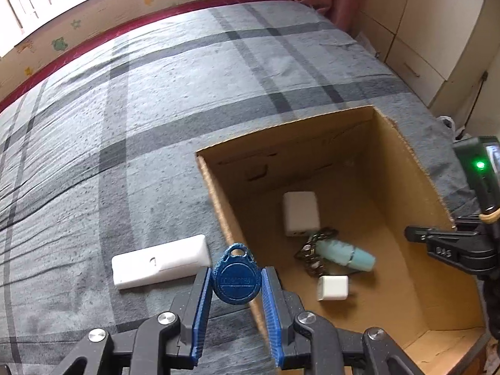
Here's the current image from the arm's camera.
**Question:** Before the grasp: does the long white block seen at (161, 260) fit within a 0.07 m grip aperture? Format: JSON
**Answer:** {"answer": true}

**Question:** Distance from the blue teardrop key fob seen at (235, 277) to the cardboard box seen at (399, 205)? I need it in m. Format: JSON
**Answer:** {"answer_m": 0.244}

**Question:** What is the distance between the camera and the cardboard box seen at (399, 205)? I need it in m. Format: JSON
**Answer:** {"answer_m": 0.240}

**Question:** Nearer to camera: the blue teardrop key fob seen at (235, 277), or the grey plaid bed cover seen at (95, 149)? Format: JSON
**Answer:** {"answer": "blue teardrop key fob"}

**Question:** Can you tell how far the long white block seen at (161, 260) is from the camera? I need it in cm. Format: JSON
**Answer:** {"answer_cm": 26.7}

